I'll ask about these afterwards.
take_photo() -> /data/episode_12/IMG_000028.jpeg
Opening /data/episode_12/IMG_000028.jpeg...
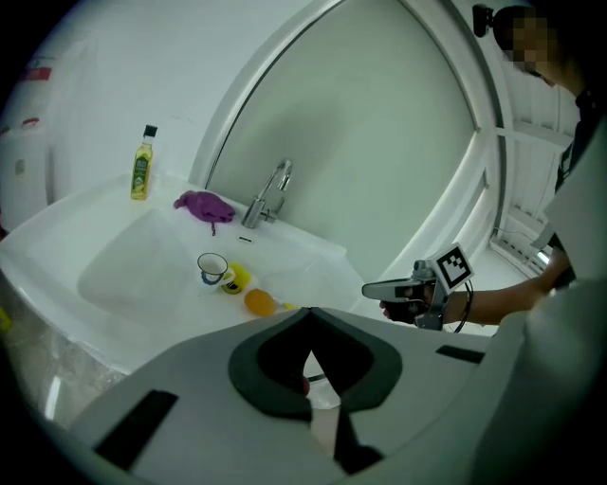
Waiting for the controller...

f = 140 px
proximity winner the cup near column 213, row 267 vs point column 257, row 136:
The cup near column 213, row 267
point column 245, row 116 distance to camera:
42.7 cm
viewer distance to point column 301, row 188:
64.4 cm
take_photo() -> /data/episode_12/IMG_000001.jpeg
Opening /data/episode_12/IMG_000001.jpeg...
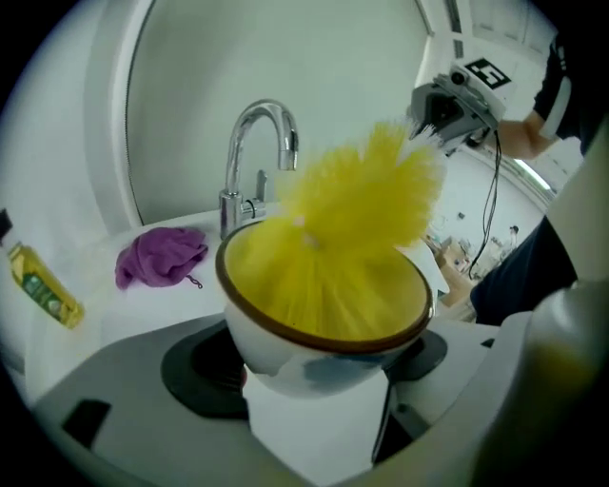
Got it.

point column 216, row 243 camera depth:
26.4 cm
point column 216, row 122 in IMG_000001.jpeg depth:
25.4 cm
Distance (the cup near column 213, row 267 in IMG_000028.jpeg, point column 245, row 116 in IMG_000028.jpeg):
55.6 cm
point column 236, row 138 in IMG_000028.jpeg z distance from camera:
46.4 cm
